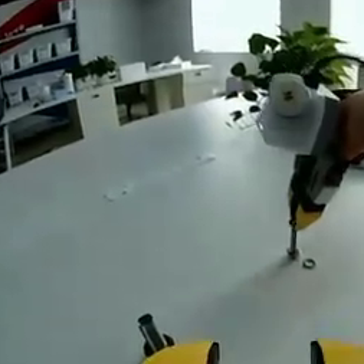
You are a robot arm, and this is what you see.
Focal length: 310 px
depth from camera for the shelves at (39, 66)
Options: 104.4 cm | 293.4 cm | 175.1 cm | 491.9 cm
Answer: 491.9 cm
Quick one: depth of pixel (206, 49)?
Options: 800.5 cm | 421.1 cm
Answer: 421.1 cm
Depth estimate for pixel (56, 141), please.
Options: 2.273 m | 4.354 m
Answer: 4.354 m
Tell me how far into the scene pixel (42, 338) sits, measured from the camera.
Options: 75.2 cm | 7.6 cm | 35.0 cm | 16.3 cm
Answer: 35.0 cm
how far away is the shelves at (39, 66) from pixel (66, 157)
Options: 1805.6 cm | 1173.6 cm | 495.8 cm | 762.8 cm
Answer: 495.8 cm
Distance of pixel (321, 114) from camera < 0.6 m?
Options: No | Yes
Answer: Yes
